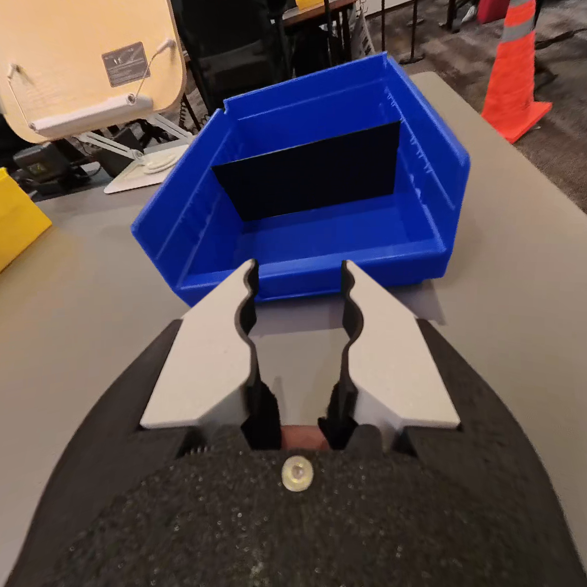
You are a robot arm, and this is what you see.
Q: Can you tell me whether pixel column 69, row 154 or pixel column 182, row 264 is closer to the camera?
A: pixel column 182, row 264
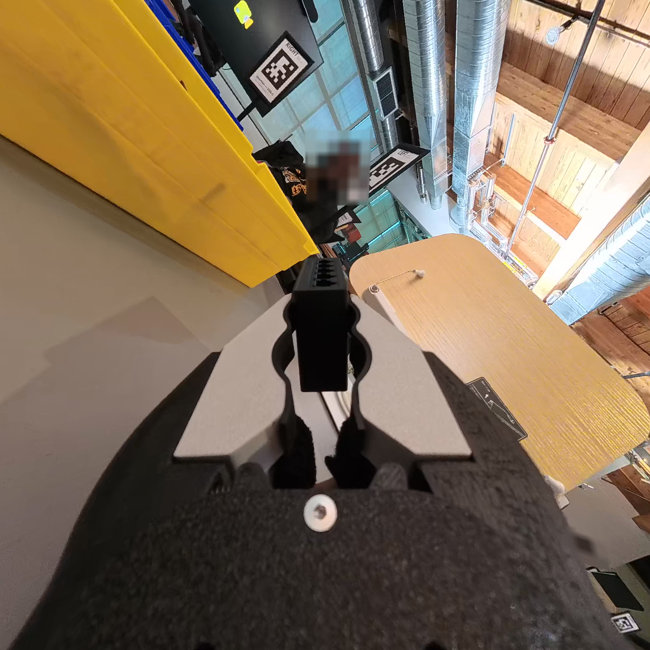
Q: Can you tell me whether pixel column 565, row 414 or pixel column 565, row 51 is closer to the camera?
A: pixel column 565, row 414
